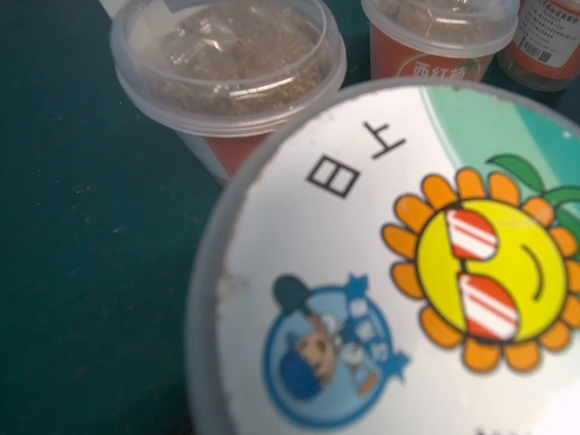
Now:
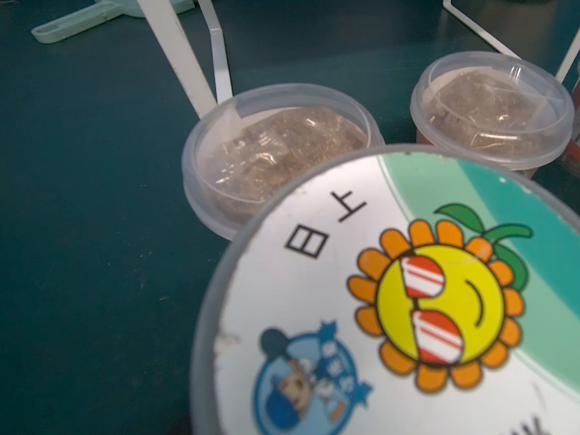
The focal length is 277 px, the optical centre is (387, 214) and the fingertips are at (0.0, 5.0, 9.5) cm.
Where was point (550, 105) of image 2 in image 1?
out of view
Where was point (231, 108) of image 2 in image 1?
out of view
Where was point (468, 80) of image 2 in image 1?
out of view
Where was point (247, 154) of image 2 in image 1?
[190, 42]
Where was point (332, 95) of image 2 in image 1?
out of view
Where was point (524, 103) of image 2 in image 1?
out of view
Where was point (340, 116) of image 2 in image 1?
[288, 7]
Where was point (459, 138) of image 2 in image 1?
[416, 27]
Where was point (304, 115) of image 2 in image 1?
[247, 5]
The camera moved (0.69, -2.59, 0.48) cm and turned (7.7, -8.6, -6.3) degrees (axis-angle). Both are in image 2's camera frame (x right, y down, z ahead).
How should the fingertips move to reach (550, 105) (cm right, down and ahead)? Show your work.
Same point in image 1: out of view, so can't triangulate
Depth ≈ 13.3 cm
Right of the camera ≈ 7.8 cm
Down from the camera ≈ -4.9 cm
From the fingertips = (right, down, depth) − fingertips = (7.8, -4.9, 13.3) − (0.0, 5.0, 9.5) = (7.8, -9.9, 3.8) cm
Between the fingers? no
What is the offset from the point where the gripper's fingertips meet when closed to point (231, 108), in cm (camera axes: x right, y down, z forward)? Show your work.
Same point in image 1: out of view, so can't triangulate
Depth ≈ 11.7 cm
Right of the camera ≈ -6.6 cm
Down from the camera ≈ -4.2 cm
From the fingertips = (right, down, depth) − fingertips = (-6.6, -4.2, 11.7) − (0.0, 5.0, 9.5) = (-6.6, -9.2, 2.2) cm
Between the fingers? no
